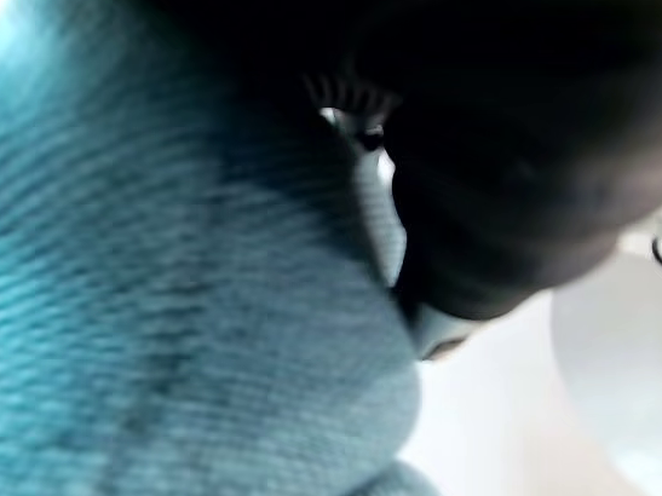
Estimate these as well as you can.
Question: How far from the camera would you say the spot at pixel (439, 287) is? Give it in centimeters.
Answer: 7.9 cm.

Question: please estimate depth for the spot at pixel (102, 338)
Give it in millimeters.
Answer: It's roughly 63 mm from the lens.

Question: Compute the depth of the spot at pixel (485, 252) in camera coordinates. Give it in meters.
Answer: Depth: 0.068 m.

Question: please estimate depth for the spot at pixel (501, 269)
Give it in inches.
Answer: Its depth is about 2.7 in.

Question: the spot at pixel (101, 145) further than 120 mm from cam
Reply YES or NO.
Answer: NO

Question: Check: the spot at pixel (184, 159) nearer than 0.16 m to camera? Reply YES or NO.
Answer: YES

